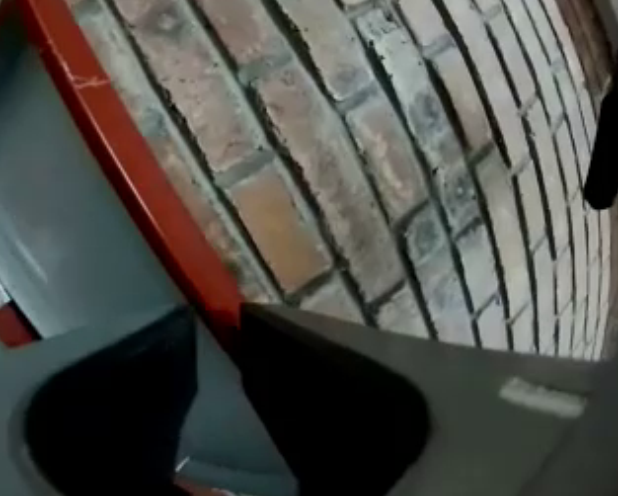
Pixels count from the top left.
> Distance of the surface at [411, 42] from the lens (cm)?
25.6 centimeters
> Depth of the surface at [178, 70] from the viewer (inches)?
7.3 inches
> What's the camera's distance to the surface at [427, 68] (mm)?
269 millimeters
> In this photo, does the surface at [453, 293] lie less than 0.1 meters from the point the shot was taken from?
No
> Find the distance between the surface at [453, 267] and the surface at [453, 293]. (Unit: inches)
1.3 inches
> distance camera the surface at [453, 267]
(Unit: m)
0.347 meters
